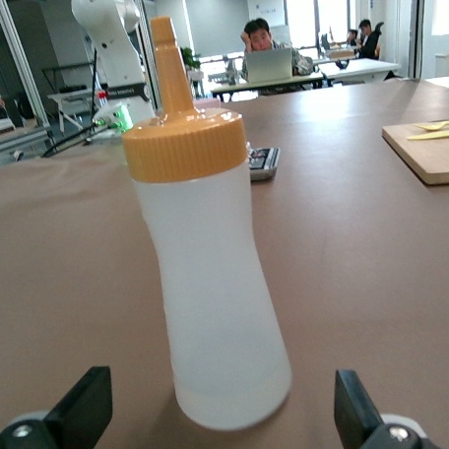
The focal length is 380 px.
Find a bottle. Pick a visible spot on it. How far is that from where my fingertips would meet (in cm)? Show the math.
Where the fingertips would meet: pixel (226, 376), depth ~ 16.4 cm
Bottle: pixel (215, 295), depth ~ 17.8 cm
Ahead = object depth - fingertip depth = 17.8 - 16.4 = 1.4 cm
Right of the fingertips ~ -0.6 cm
Down from the fingertips ~ -3.3 cm
Total distance = sqrt(ahead**2 + right**2 + down**2) = sqrt(1.4**2 + (-0.6)**2 + (-3.3)**2) = 3.6 cm
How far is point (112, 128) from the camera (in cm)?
115.9
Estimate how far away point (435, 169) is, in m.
0.50
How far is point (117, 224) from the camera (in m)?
0.50
